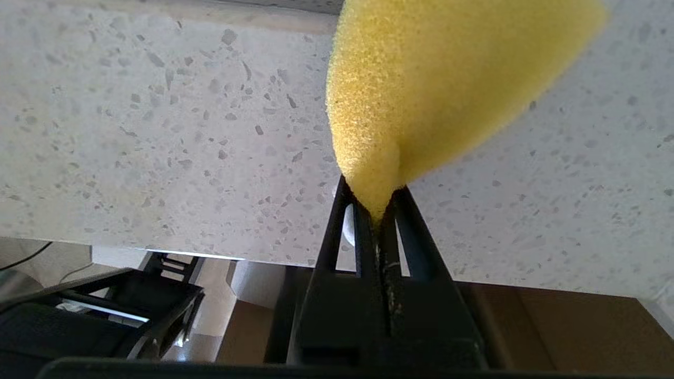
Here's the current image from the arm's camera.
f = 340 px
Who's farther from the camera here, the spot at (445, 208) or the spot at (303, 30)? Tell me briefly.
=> I'd go with the spot at (445, 208).
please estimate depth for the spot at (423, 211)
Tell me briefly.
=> Roughly 15 cm from the viewpoint.
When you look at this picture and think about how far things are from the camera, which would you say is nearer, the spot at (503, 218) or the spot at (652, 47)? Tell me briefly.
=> The spot at (652, 47), by the look of it.
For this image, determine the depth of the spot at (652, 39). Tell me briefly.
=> That's 11 cm.
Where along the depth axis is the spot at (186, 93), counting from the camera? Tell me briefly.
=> Around 12 cm.
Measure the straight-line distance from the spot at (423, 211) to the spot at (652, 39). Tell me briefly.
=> roughly 10 cm
